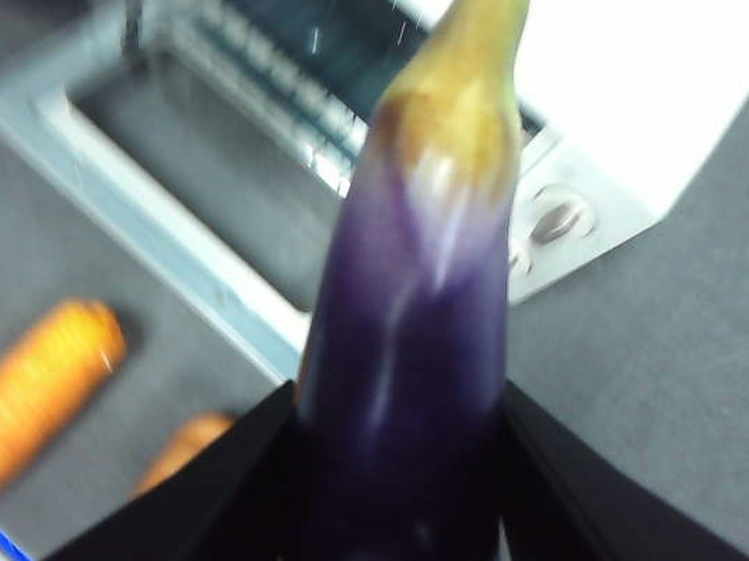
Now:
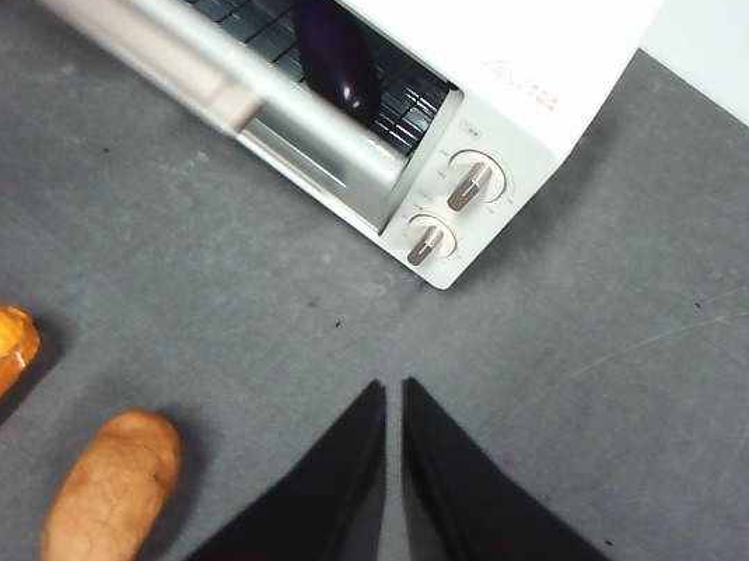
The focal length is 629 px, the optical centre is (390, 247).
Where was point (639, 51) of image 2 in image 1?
hidden
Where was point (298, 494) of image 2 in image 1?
on the gripper
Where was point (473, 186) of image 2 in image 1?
[563, 227]
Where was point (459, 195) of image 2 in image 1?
[547, 231]
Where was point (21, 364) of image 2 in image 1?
[107, 365]
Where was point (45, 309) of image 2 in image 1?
[128, 303]
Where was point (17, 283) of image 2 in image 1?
[102, 275]
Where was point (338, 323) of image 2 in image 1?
hidden
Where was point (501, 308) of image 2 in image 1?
[571, 320]
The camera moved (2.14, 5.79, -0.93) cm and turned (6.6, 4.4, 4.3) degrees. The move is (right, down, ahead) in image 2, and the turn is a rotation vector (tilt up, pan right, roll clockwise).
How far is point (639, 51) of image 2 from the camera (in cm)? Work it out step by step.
Match in image 1: hidden, so can't triangulate
Depth by eye ≈ 75.2 cm
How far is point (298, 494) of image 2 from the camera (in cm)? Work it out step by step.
Match in image 1: it moves with the camera, so can't triangulate
Depth by eye ≈ 7.9 cm
